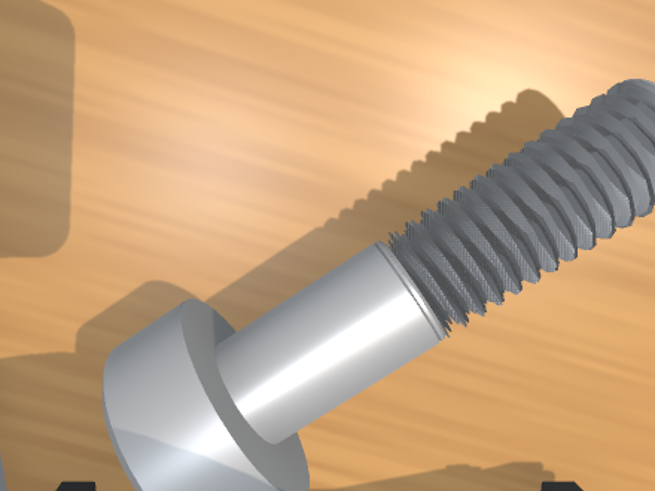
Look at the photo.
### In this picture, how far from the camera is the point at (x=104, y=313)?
It's 11.0 cm away.

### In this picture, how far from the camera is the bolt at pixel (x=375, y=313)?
It's 8.6 cm away.

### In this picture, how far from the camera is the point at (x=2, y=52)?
It's 9.9 cm away.

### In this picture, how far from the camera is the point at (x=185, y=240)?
It's 10.9 cm away.

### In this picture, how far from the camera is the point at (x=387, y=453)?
It's 12.2 cm away.

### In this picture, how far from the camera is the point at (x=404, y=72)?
It's 10.7 cm away.

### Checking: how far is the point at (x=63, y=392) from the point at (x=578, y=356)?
Best guess: 10.6 cm.

